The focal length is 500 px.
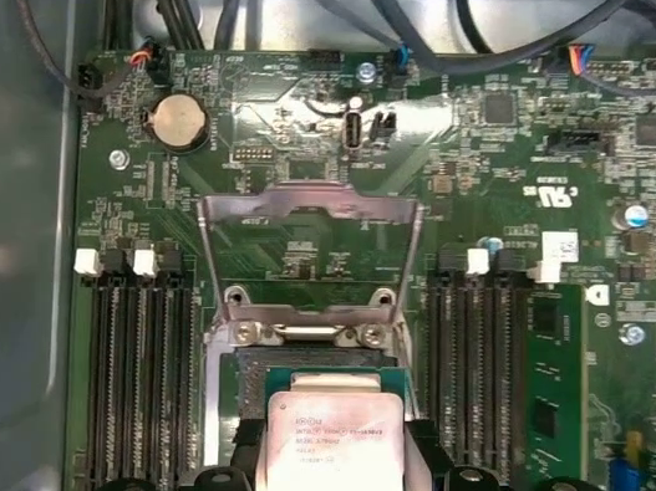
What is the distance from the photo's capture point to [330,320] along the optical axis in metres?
0.18

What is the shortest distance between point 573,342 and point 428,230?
62mm

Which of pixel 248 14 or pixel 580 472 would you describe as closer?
pixel 580 472

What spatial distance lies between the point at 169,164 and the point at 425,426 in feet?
0.42

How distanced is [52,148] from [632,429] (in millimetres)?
236

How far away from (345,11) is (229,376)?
155mm

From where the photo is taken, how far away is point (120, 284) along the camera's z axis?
0.17 metres

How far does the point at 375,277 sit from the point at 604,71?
0.396ft

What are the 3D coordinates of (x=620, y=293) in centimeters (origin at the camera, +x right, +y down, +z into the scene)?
(11.0, 1.8, 18.9)

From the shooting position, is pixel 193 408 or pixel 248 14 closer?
pixel 193 408

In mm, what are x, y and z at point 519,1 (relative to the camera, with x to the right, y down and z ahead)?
(81, -103, 211)

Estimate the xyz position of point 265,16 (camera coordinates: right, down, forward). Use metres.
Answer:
(-0.026, -0.097, 0.207)

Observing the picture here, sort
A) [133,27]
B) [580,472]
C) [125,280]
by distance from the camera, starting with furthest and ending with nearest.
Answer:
[133,27], [125,280], [580,472]

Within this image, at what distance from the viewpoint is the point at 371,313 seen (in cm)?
18.2

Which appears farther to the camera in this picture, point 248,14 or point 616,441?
point 248,14

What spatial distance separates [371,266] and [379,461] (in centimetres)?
6.8

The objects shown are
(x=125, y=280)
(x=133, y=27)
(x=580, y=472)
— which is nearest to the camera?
(x=580, y=472)

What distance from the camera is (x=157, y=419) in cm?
17.7

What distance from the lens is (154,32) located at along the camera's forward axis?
0.21 m

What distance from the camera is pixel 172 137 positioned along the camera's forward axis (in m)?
0.18

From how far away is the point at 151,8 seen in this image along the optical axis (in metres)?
0.21

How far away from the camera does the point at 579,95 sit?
19.4 cm

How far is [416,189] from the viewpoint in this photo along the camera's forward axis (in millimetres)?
189
